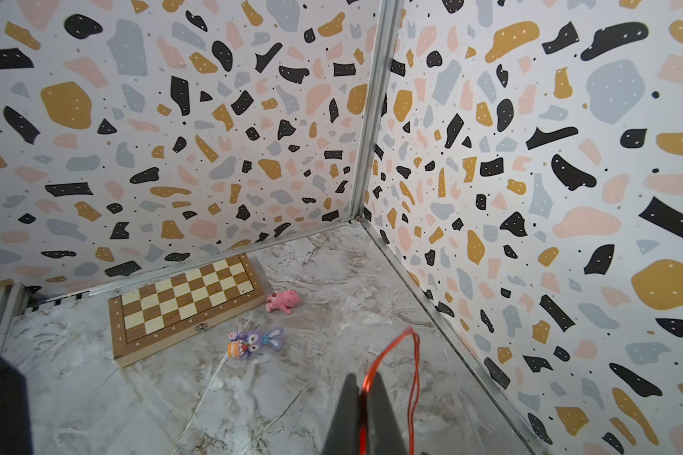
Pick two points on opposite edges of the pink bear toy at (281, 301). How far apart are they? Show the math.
Actual size: about 6.6 cm
Opposite edges: (267, 301), (300, 301)
Apparent size = 300 - 267 = 33 px
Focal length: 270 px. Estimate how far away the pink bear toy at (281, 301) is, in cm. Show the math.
Distance = focal length * actual size / apparent size = 270 * 6.6 / 33 = 54.0 cm
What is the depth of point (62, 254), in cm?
51.8
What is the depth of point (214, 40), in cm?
45.1
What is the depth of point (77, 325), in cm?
47.4
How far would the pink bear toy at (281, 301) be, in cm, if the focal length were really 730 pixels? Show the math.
Distance = focal length * actual size / apparent size = 730 * 6.6 / 33 = 146.0 cm
